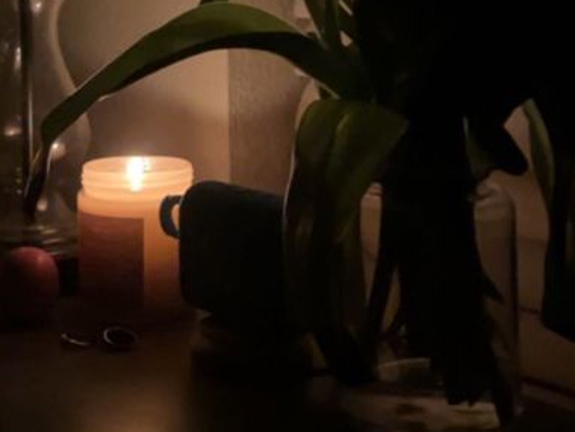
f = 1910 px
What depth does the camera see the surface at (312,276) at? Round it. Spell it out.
one hundred one centimetres
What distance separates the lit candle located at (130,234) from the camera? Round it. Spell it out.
one hundred thirty-five centimetres
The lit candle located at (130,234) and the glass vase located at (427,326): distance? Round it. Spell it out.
thirty-seven centimetres
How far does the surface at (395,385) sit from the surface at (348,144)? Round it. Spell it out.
fifteen centimetres
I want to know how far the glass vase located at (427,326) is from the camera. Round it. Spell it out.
one hundred two centimetres
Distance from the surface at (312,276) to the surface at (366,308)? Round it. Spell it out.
five centimetres
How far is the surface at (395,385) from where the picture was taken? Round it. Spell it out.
one hundred five centimetres
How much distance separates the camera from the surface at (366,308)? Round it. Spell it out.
one hundred four centimetres
